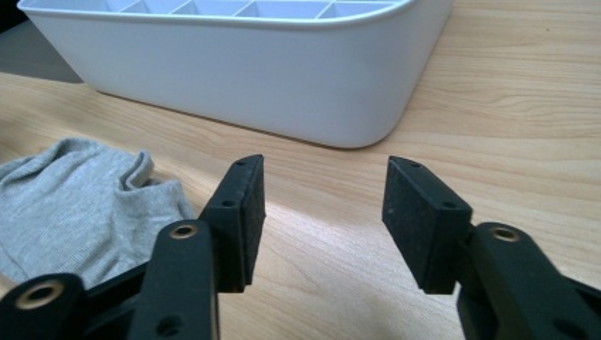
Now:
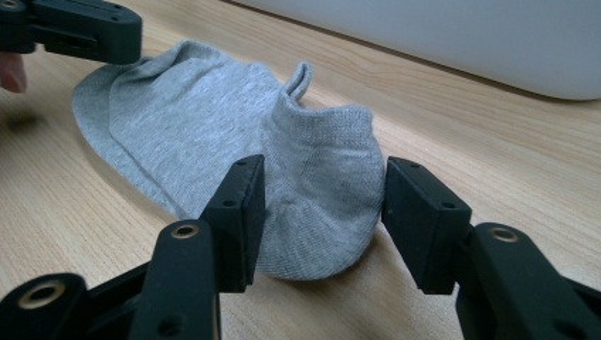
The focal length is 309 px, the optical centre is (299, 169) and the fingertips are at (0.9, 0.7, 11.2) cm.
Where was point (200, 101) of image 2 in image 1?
[73, 189]
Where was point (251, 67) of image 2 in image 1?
[116, 155]
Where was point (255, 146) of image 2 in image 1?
[106, 222]
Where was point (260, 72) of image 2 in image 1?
[122, 159]
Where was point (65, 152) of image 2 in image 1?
out of view
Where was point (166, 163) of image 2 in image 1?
[28, 246]
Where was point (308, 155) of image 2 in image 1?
[134, 224]
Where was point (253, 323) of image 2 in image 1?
out of view
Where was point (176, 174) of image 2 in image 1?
[35, 254]
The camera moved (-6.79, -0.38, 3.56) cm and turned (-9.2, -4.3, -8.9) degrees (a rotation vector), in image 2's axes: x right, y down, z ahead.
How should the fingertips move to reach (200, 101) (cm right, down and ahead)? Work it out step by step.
Same point in image 1: (73, 189)
Lens distortion: small
With the camera's turn undone = (73, 189) rotated by (9.2, 4.3, 8.9) degrees = (108, 107)
Shift in x = 108 - 200 = -92 px
Pixels from centre = 108 - 299 = -191 px
Depth = (focal length * move right - pixels from centre * move ahead) / shift = (309 * (-6.79) - (-191) * 3.56) / (-92) = (-2098.11 - (-679.96)) / (-92) = -1418.15 / (-92) = 15.4 cm
Right of the camera = (x - centre x) * depth / focal length = (200 - 299) * 15.4 / 309 = -4.9 cm
Down from the camera = (y - centre y) * depth / focal length = (101 - 169) * 15.4 / 309 = -3.4 cm
From the fingertips = (right, down, depth) - fingertips = (-4.9, -3.4, 15.4) - (0.9, 0.7, 11.2) = (-5.8, -4.1, 4.2) cm
If I closed now, would that point be between the fingertips? no
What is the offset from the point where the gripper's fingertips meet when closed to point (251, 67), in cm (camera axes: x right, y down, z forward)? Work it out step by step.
Same point in image 1: (116, 155)
Lens distortion: small
With the camera's turn undone = (116, 155) rotated by (9.2, 4.3, 8.9) degrees = (150, 80)
Shift in x = 150 - 251 = -101 px
Pixels from centre = 150 - 299 = -149 px
Depth = (focal length * move right - pixels from centre * move ahead) / shift = (309 * (-6.79) - (-149) * 3.56) / (-101) = (-2098.11 - (-530.44)) / (-101) = -1567.67 / (-101) = 15.5 cm
Right of the camera = (x - centre x) * depth / focal length = (251 - 299) * 15.5 / 309 = -2.4 cm
Down from the camera = (y - centre y) * depth / focal length = (67 - 169) * 15.5 / 309 = -5.1 cm
From the fingertips = (right, down, depth) - fingertips = (-2.4, -5.1, 15.5) - (0.9, 0.7, 11.2) = (-3.3, -5.8, 4.3) cm
If I closed now, would that point be between the fingertips? no
